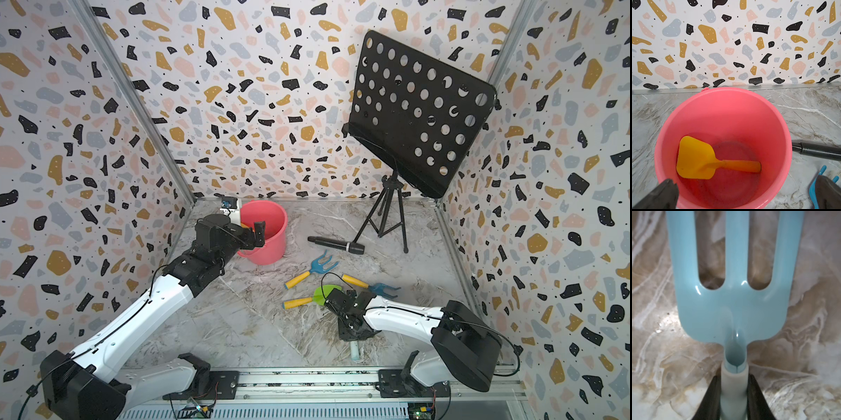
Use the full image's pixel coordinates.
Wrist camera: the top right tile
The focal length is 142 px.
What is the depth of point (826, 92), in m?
0.567
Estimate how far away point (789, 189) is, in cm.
34.6
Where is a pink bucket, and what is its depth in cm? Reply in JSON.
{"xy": [728, 112], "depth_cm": 33.0}
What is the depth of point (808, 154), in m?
0.388
